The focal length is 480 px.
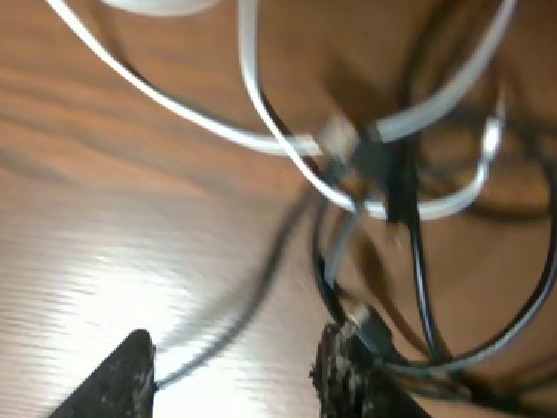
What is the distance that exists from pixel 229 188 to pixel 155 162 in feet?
0.113

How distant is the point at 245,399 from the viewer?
0.233m

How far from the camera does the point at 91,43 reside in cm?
19.4

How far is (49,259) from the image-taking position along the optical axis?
21.0cm

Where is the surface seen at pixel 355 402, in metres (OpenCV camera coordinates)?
(0.011, 0.028, 0.072)

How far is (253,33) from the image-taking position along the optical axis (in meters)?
0.200

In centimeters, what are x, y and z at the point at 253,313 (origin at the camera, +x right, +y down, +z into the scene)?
(-1.2, 4.8, 22.4)

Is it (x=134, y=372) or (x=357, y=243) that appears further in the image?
(x=357, y=243)

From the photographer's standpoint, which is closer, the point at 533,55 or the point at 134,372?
the point at 134,372

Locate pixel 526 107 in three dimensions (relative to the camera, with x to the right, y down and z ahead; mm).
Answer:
(106, -43, 218)

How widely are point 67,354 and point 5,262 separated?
5.2 cm

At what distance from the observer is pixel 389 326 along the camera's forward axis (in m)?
0.232

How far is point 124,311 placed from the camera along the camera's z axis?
21.8 cm

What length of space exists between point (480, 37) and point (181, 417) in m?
0.218

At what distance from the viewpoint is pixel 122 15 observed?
193 millimetres

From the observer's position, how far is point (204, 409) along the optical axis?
23.2 centimetres

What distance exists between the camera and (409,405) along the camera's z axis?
0.218 feet

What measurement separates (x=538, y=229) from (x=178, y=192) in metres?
0.162

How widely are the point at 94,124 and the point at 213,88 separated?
5.4cm

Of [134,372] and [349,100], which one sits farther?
[349,100]

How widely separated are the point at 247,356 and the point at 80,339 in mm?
79
